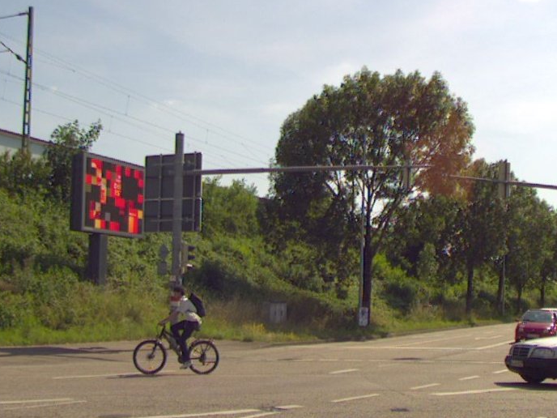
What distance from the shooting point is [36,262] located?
94.3 ft

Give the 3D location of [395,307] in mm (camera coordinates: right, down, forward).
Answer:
(7839, 6362, 53885)

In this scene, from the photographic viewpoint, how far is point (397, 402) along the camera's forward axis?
11.0m

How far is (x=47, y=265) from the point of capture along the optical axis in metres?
28.6

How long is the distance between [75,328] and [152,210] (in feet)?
14.4

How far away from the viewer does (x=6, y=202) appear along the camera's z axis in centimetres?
3249

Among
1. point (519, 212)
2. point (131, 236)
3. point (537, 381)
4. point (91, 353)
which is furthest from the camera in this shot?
point (519, 212)

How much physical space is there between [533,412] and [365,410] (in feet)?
6.71

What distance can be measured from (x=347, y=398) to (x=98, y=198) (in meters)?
20.5

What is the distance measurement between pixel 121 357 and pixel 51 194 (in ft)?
58.9

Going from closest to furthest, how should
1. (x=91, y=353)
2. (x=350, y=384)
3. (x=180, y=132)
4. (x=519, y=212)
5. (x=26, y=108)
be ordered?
(x=350, y=384) → (x=91, y=353) → (x=180, y=132) → (x=26, y=108) → (x=519, y=212)

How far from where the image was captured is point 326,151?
4409 centimetres

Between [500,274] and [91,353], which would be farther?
[500,274]

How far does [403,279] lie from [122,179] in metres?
41.6

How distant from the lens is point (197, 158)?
25.0 meters

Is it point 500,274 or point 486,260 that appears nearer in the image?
point 486,260

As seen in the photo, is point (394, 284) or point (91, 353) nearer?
point (91, 353)

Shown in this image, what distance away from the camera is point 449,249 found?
2506 inches

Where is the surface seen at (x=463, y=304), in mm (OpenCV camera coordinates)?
(17005, 8529, 73913)

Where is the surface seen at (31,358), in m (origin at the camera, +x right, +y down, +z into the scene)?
(-6.25, 3.63, 20.00)

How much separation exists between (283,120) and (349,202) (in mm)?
6656

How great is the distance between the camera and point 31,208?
34.0 metres

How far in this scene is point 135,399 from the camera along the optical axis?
11273 mm
